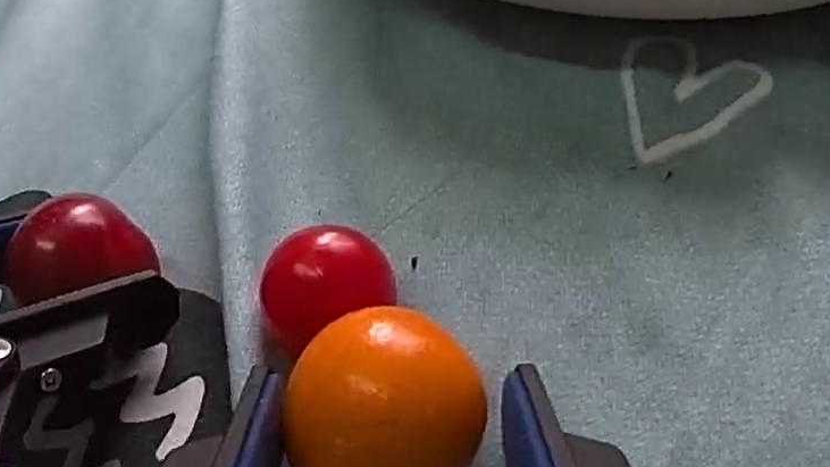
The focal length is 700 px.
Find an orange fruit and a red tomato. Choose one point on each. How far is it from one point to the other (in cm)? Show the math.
Orange fruit: pixel (384, 430), depth ≈ 10.8 cm
Red tomato: pixel (327, 284), depth ≈ 13.6 cm
Offset in the image plane ≈ 2.3 cm
Depth offset = 13.6 - 10.8 = 2.8 cm
Distance = sqrt(offset in the image plane^2 + depth offset^2) = sqrt(2.3^2 + 2.8^2) = 3.6 cm
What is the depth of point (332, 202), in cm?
17.9
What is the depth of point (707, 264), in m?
0.14
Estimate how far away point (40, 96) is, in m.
0.26
